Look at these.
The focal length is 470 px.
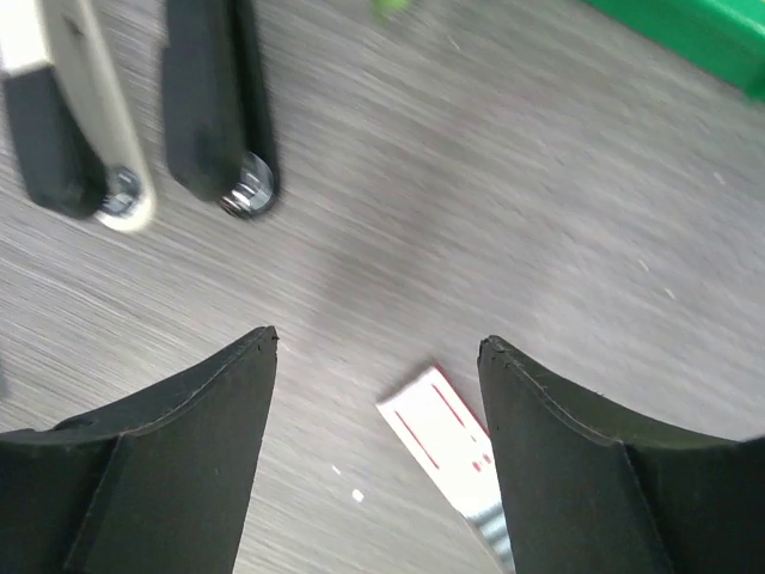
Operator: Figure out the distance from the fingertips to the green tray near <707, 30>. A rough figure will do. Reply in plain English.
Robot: Estimated at 205 mm.
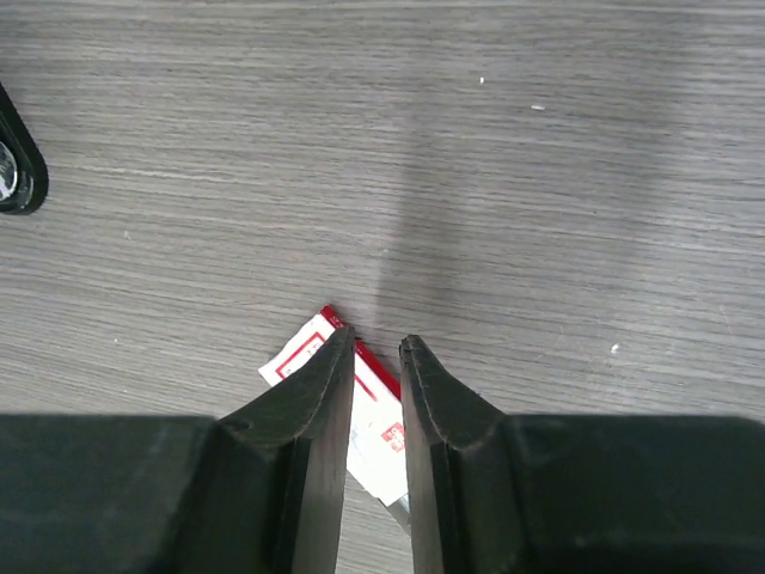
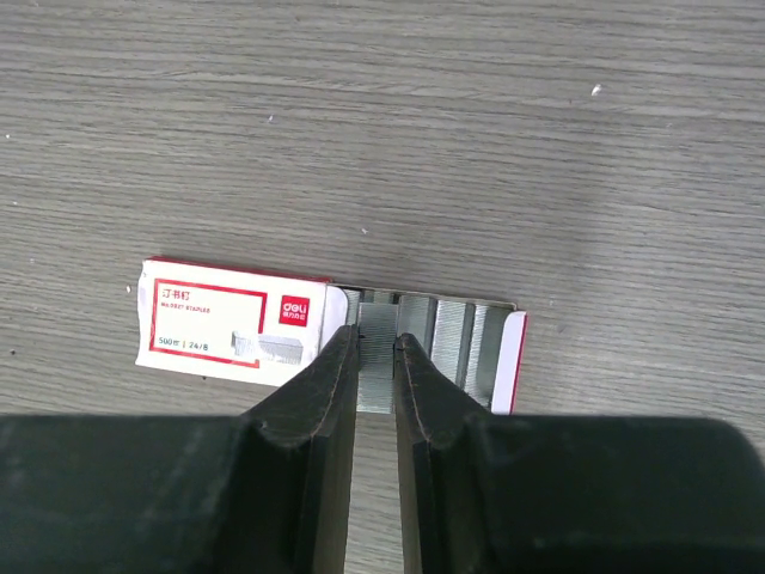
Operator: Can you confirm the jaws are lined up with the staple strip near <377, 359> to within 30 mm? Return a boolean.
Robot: true
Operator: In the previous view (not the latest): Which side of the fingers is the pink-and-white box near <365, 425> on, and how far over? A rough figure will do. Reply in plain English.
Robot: 5 mm left.
